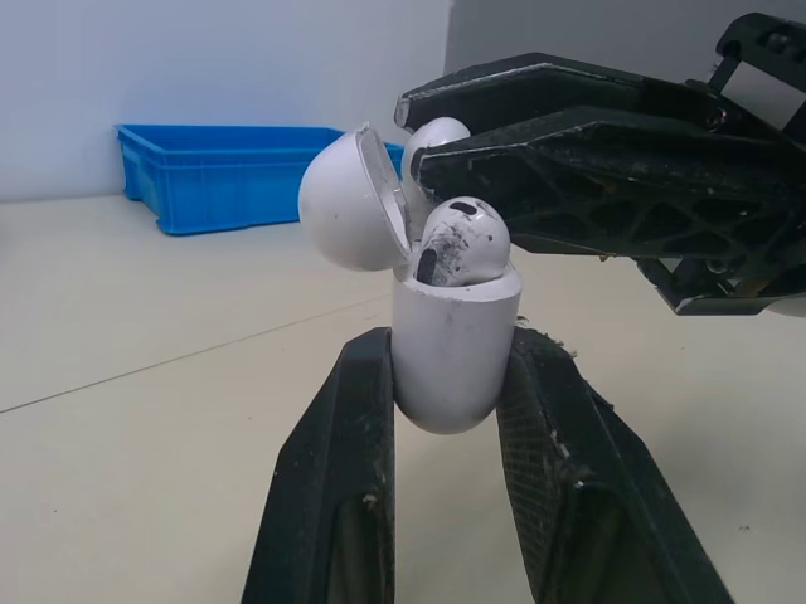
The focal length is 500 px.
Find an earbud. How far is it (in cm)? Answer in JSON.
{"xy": [466, 235], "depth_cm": 7.2}
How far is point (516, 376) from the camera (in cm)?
7.5
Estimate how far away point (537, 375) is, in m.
0.070
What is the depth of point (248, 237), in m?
0.487
